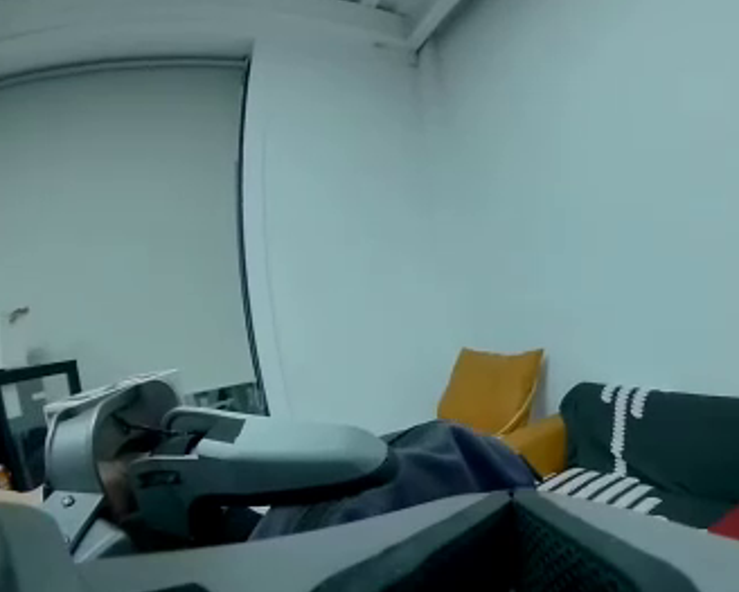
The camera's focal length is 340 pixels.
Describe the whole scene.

A grey mechanical device is in the foreground of an indoor room with pale walls, with dark fabric just behind it. On the right there is a mustard-yellow cushion and a seat draped with a dark cover that has white stripes. A large pale panel that looks like a window blind fills much of the left side.

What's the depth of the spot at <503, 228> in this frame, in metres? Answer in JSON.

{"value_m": 1.51}

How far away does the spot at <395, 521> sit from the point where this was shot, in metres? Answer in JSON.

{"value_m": 0.09}

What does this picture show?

It shows a room with pale walls, a grey mechanical device up close, and a yellow cushion beside seating covered in dark fabric with white stripes.

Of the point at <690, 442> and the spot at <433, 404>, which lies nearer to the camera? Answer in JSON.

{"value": "point at <690, 442>"}

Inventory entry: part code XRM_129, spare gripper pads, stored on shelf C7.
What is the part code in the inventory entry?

XRM_129

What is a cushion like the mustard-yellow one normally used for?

Sitting or leaning on comfortably

